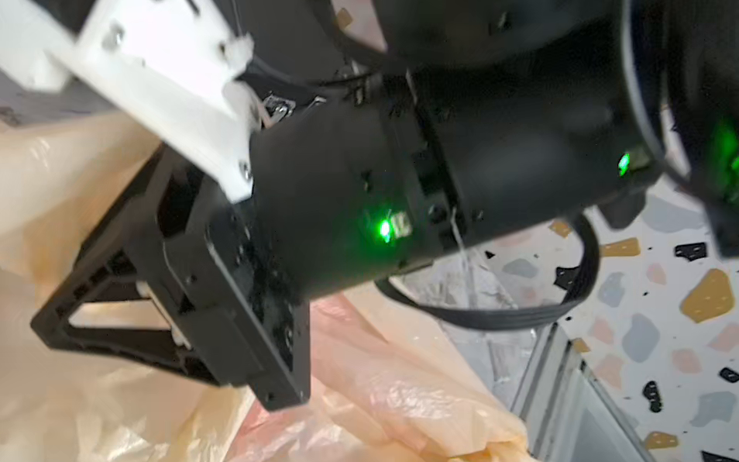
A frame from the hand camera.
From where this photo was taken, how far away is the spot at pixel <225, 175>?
around 5.3 in

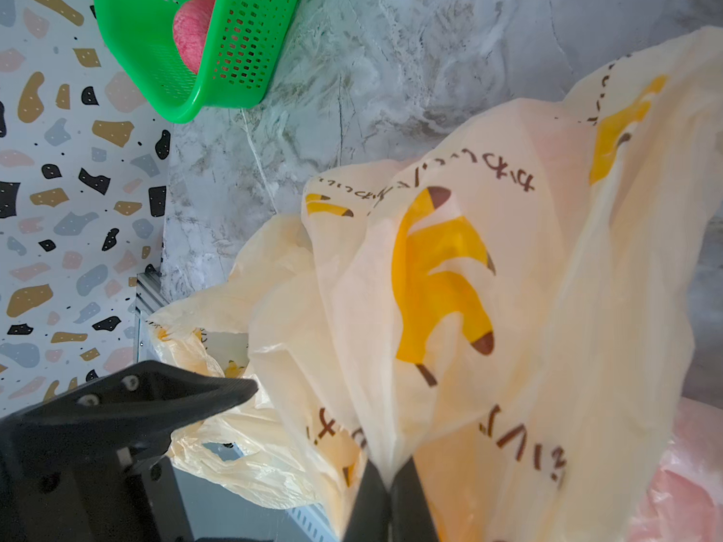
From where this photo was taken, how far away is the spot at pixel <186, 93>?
around 15.4 in

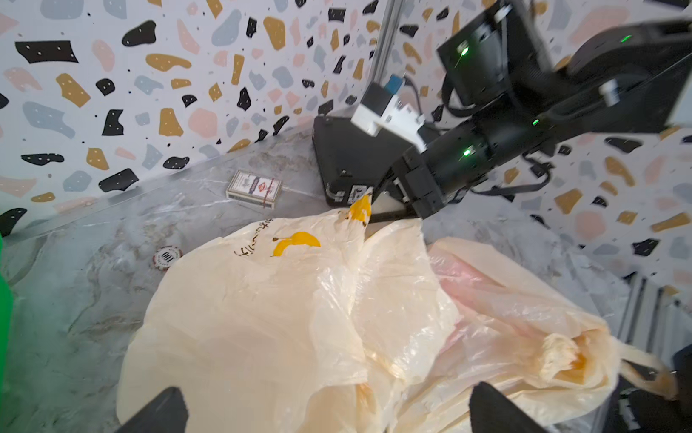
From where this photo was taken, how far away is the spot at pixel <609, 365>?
around 12.1 in

